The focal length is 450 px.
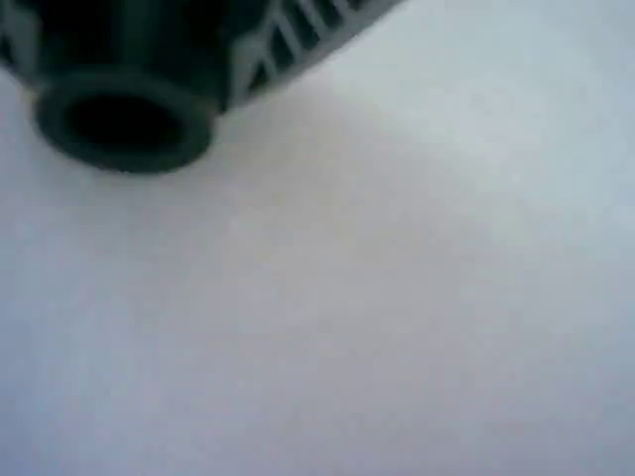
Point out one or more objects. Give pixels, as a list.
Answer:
- black tubular sleeve [125, 125]

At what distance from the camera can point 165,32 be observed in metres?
0.075
